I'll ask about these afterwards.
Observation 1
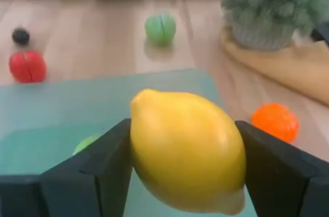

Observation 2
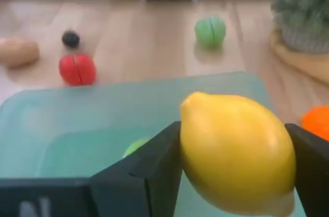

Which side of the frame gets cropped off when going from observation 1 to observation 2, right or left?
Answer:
right
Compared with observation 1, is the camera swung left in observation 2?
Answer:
yes
